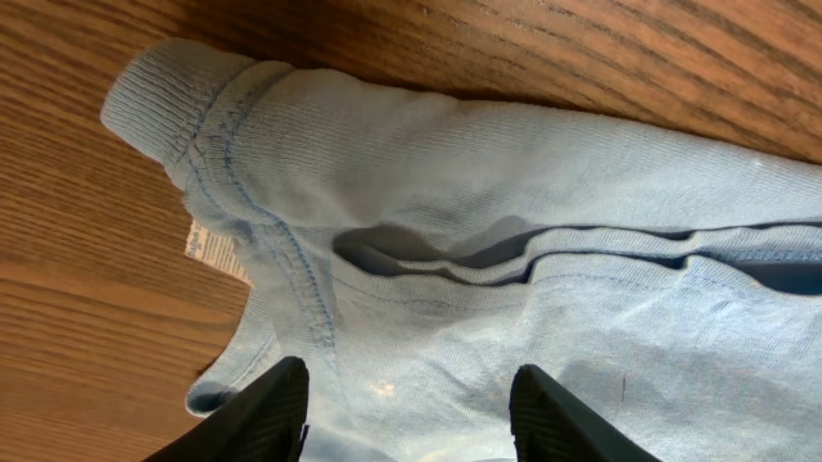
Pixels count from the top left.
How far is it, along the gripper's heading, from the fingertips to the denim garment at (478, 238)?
42mm
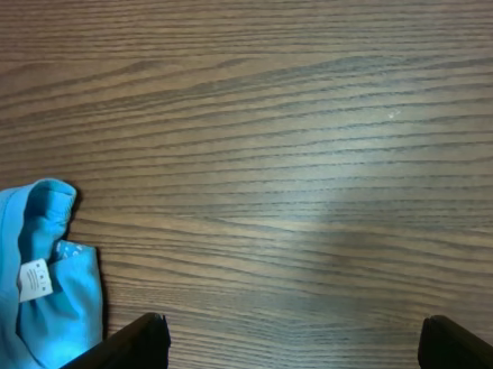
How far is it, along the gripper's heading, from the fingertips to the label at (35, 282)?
148mm
